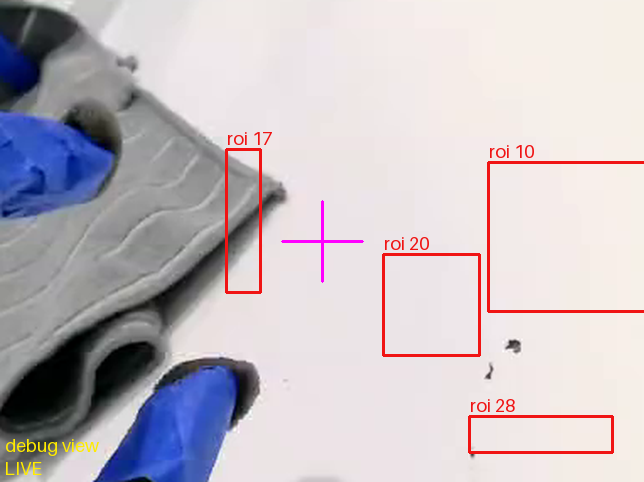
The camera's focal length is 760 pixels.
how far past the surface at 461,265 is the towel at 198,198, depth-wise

~7.8 cm.

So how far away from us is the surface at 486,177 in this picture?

~23.3 cm.

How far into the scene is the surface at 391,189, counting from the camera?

~25.2 cm.

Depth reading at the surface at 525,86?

~24.6 cm.

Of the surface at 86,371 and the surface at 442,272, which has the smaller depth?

The surface at 442,272.

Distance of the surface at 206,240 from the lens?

~27.8 cm.

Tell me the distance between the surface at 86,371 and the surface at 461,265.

~13.4 cm.

